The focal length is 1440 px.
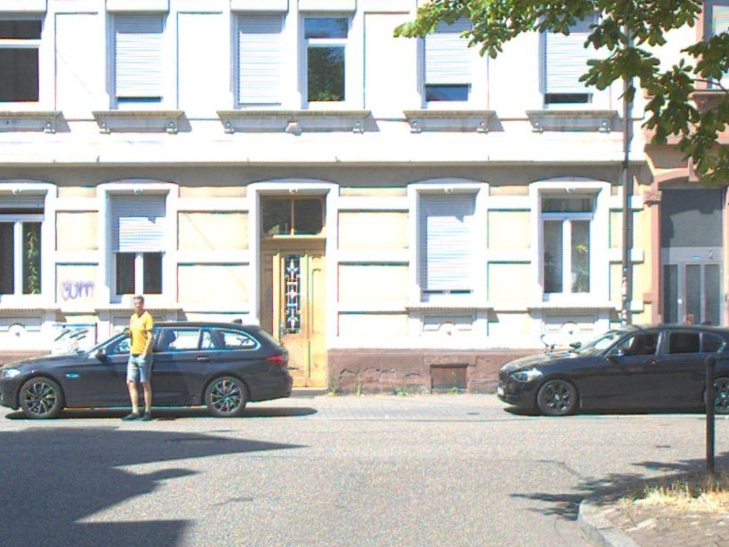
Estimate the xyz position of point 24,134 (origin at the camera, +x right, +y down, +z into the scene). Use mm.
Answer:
(-6576, -2568, 27508)

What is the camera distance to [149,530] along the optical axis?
10.3 metres

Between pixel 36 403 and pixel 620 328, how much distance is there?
31.7ft

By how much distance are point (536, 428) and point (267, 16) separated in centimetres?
1170

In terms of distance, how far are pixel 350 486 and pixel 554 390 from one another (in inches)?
420

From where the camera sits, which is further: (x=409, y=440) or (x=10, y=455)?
(x=409, y=440)

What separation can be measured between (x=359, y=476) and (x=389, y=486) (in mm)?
951

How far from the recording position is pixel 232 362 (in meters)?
22.9

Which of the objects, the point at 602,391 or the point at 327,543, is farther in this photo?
the point at 602,391

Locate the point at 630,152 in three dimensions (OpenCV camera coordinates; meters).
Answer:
(5.11, -2.21, 28.27)

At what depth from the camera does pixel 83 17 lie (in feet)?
90.7

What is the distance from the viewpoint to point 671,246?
93.8 feet

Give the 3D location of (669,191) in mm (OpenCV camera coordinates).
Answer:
(5936, -1507, 28640)

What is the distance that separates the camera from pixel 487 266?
28088 mm

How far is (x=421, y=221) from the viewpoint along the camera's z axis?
28212 mm

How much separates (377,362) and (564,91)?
6.23 meters

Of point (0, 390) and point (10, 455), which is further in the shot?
point (0, 390)

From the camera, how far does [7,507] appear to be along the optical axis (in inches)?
464

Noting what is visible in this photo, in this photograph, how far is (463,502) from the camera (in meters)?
12.1

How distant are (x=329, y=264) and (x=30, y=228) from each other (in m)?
9.23

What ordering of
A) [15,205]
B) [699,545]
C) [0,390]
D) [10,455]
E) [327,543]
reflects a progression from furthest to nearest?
[15,205]
[0,390]
[10,455]
[327,543]
[699,545]

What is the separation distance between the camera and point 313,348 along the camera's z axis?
92.1ft

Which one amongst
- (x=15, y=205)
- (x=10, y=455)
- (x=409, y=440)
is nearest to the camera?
(x=10, y=455)
